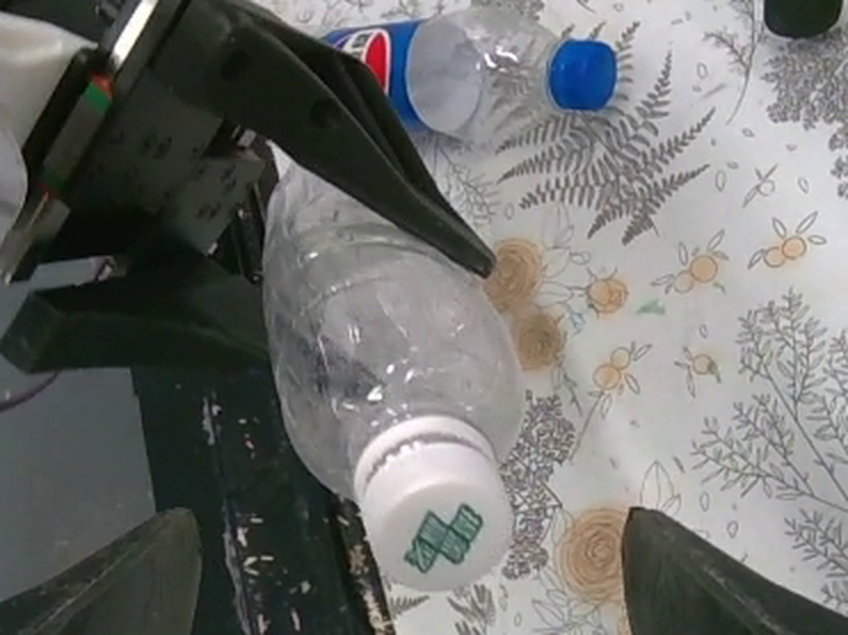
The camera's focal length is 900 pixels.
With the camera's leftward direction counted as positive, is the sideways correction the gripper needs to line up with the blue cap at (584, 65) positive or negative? negative
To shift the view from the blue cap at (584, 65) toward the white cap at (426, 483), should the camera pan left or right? left
